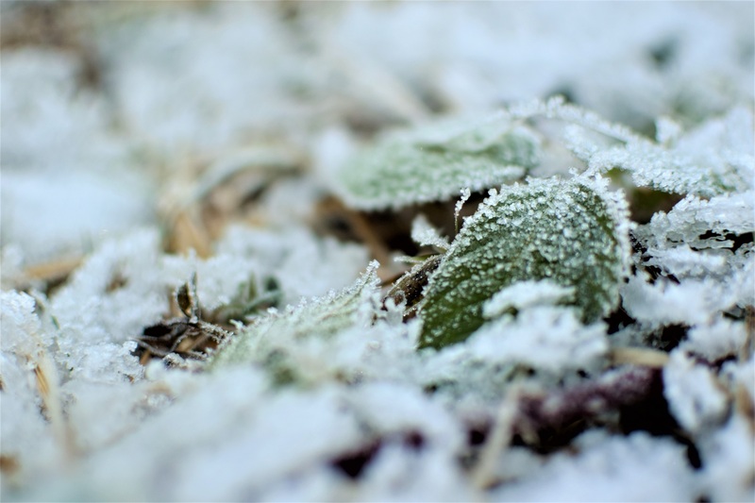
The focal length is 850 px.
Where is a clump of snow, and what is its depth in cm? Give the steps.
Location: (693, 394)
Edges: (671, 353), (711, 426)
Size in pixels = sqrt((711 - 671)**2 + (426 - 353)**2) = 83 px
Actual size ~ 1.1 cm
Depth = focal length * actual size / size in pixels = 850 * 1.1 / 83 = 11.3 cm
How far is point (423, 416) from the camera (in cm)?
11.0
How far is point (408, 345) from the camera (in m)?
0.12
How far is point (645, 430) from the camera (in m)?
0.12
